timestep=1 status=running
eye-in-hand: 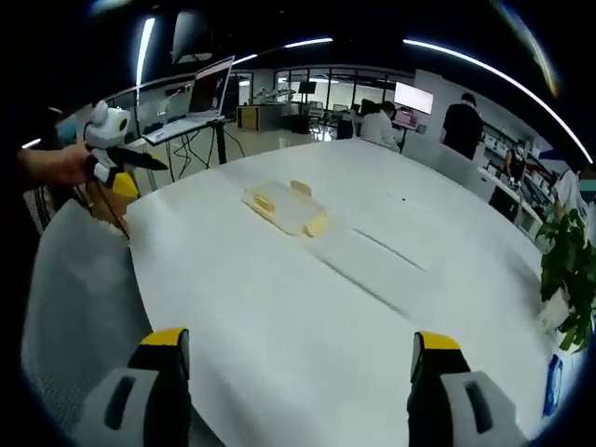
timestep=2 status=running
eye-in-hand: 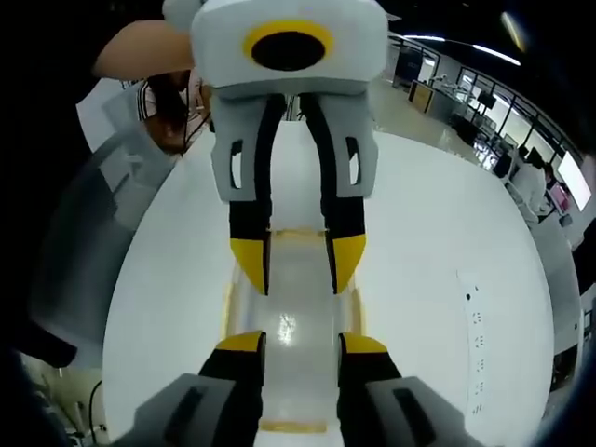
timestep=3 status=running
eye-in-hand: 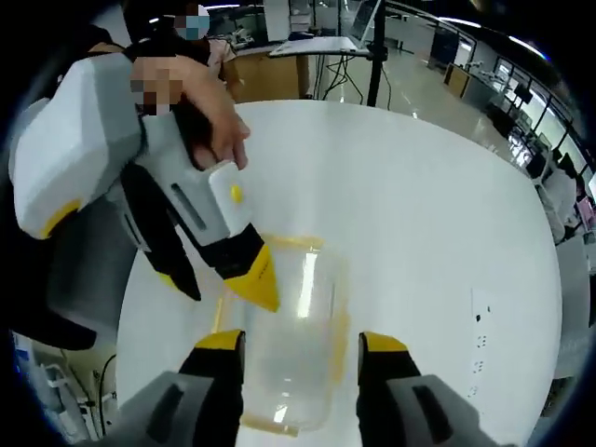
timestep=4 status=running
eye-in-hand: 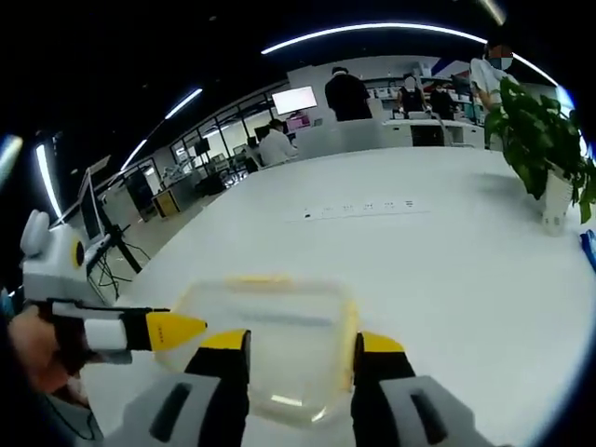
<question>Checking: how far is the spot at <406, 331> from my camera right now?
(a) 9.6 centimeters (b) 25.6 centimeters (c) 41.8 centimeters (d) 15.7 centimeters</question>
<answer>d</answer>
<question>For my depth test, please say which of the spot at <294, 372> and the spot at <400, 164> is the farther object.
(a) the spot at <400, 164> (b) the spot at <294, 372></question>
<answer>a</answer>
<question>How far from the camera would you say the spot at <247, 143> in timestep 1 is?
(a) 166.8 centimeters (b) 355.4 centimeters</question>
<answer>b</answer>
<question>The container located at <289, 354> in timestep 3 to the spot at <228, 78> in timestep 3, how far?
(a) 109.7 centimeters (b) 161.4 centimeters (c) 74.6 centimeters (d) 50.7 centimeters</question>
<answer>a</answer>
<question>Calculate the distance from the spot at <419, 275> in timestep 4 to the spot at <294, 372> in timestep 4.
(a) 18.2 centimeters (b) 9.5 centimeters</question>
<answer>a</answer>
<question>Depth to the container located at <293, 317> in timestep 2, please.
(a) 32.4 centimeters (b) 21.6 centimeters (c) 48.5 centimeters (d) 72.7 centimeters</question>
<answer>b</answer>
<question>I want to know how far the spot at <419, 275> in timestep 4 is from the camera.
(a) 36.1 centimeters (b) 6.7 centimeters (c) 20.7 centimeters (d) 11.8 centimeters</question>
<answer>c</answer>
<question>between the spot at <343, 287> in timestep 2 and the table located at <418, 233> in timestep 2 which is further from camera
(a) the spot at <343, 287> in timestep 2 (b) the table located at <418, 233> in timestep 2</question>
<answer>b</answer>
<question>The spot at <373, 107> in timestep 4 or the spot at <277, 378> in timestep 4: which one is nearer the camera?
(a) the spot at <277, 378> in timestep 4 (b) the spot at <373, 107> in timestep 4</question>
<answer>a</answer>
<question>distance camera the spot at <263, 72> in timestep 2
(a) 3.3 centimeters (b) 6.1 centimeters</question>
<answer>b</answer>
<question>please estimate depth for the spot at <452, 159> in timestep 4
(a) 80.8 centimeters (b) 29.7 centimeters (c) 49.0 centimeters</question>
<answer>c</answer>
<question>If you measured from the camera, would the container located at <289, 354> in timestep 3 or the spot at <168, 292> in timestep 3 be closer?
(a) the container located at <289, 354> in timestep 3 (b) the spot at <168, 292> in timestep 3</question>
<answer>a</answer>
